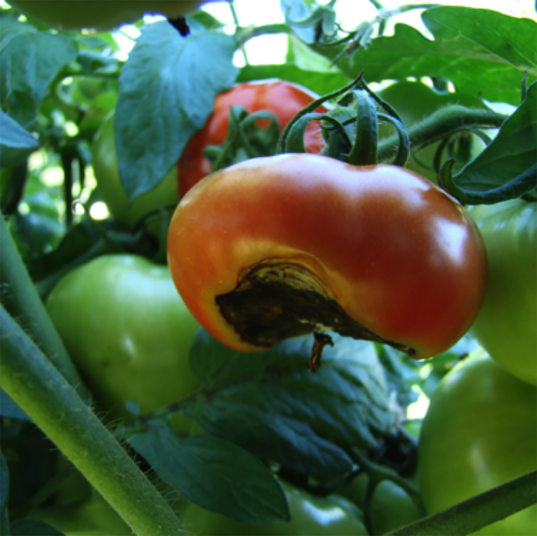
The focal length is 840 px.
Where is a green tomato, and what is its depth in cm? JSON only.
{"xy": [125, 333], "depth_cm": 29.3}
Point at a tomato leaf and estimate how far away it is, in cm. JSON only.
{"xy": [293, 400], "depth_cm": 27.4}
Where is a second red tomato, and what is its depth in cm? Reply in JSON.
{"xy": [253, 102], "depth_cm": 32.2}
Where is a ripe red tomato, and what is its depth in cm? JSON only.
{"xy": [331, 250], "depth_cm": 20.1}
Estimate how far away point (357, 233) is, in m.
0.201
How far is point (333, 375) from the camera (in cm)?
28.1
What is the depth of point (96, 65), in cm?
35.8
